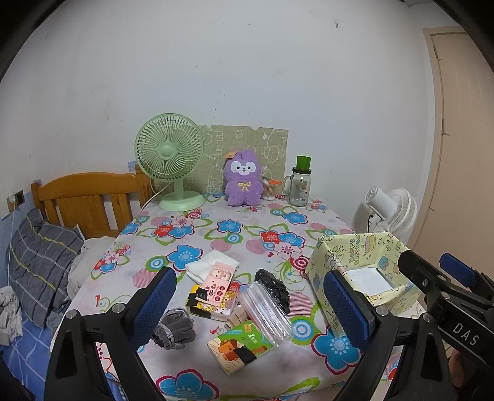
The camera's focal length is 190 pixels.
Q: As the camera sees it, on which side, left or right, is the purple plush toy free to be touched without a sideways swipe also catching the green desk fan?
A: right
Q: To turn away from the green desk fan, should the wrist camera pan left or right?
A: right
